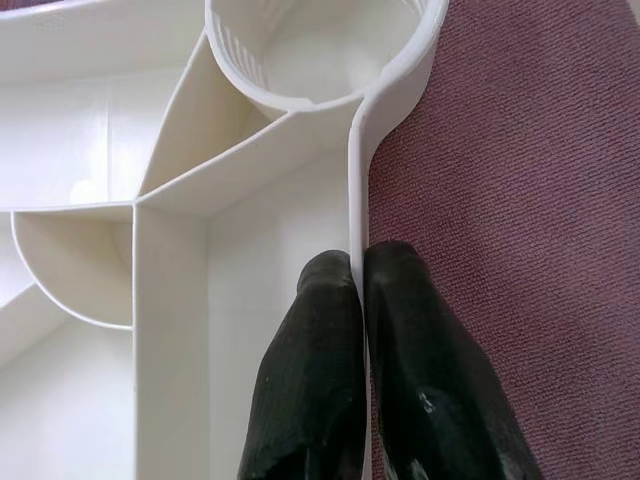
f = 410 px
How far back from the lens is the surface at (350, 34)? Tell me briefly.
Roughly 5.3 inches.
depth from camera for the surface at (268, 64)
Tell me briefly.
Estimated at 5.4 inches.
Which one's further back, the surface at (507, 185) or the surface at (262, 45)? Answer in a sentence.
The surface at (262, 45) is further away.
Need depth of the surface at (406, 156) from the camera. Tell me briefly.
4.5 inches or so.
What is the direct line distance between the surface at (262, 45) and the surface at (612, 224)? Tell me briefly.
Somewhere around 4.6 inches.
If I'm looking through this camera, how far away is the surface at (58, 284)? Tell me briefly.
Roughly 5.2 inches.
